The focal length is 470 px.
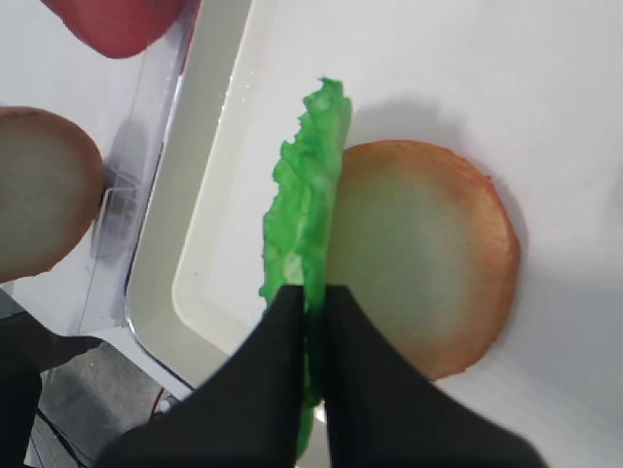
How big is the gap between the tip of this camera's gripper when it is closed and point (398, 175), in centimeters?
8.2

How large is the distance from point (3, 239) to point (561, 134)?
0.257m

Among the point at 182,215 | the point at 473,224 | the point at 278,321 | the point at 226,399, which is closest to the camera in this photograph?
the point at 226,399

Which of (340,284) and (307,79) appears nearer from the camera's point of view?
(340,284)

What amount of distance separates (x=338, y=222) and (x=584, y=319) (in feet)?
0.320

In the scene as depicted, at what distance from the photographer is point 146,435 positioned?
5.9cm

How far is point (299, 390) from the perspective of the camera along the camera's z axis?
0.099 metres

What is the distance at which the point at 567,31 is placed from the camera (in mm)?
170

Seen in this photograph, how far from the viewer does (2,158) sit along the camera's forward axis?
0.746 ft

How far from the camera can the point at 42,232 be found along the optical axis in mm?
257

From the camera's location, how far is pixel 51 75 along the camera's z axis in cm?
31.0

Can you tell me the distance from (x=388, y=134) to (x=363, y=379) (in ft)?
0.479

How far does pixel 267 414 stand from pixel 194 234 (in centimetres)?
20.7

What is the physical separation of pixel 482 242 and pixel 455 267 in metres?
0.014

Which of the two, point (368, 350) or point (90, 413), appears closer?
point (368, 350)

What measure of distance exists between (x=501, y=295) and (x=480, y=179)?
0.042 meters

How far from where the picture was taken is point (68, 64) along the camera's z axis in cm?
30.2

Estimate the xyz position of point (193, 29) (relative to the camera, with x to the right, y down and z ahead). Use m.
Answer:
(-0.056, -0.087, 0.220)

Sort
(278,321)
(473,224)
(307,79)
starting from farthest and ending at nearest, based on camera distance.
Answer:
(307,79)
(473,224)
(278,321)

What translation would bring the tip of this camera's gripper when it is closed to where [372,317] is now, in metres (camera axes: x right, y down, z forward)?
(0.024, 0.015, 0.071)

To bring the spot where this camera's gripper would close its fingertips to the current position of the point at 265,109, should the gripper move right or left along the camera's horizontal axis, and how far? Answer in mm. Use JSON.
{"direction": "left", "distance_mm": 24}

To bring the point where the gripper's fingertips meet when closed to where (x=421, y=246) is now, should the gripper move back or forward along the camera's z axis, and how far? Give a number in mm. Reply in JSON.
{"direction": "forward", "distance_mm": 59}

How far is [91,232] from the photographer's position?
0.985 ft

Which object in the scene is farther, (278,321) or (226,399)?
(278,321)

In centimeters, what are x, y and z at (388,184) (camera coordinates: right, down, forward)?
(2.9, -1.3, 18.6)

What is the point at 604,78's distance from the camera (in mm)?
166

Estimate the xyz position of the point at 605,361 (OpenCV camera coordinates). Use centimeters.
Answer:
(10.5, 5.1, 17.2)
